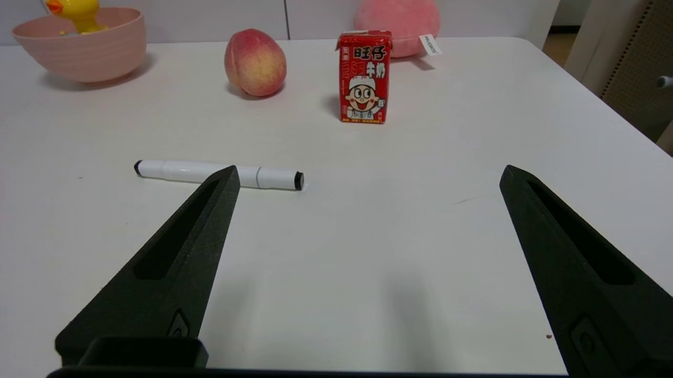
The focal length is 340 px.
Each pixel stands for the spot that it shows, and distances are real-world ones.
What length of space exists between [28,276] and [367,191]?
250mm

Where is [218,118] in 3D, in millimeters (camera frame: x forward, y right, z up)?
(389, -138, 83)

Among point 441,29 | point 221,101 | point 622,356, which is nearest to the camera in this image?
point 622,356

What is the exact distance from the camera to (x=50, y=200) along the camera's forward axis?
292mm

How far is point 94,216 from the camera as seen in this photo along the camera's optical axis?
10.81 inches

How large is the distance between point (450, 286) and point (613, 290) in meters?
0.155

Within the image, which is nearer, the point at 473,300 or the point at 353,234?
the point at 473,300

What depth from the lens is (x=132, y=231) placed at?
26.1 centimetres

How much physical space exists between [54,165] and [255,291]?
0.874 feet

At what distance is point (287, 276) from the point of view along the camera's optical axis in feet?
0.746

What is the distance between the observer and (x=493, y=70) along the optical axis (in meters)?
0.467

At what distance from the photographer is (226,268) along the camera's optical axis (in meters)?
0.233

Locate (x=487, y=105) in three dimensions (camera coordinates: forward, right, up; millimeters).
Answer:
(394, 171, 100)

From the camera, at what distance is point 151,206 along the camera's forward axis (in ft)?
0.926

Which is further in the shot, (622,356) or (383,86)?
(383,86)

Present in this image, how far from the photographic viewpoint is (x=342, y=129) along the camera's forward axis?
1.192ft

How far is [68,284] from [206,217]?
0.206 metres

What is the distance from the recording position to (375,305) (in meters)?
0.209

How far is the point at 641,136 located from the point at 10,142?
0.655m

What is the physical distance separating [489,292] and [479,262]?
0.023m

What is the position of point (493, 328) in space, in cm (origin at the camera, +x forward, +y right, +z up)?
(19.6, 8.9, -7.9)

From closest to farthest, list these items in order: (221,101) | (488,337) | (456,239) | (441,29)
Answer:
1. (488,337)
2. (456,239)
3. (221,101)
4. (441,29)

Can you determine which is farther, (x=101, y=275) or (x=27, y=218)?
(x=27, y=218)
